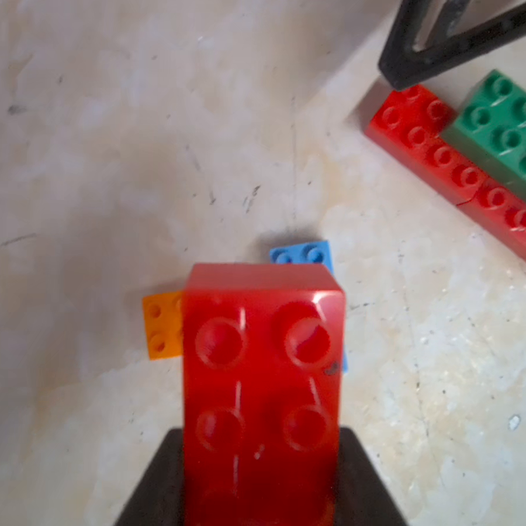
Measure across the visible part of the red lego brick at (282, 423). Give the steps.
True span ≈ 2.9 cm
Edge pixels: (184, 423), (338, 423)
Span in pixels = 338 − 184 = 154 px
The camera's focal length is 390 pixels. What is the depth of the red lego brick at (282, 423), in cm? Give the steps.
Depth = focal length × true span ÷ span in pixels = 390 × 2.9 ÷ 154 = 7.3 cm
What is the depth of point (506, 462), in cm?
20.9
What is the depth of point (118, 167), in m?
0.231
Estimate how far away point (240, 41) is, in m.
0.230
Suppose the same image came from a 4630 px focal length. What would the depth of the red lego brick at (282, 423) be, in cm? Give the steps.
Depth = focal length × true span ÷ span in pixels = 4630 × 2.9 ÷ 154 = 87.2 cm
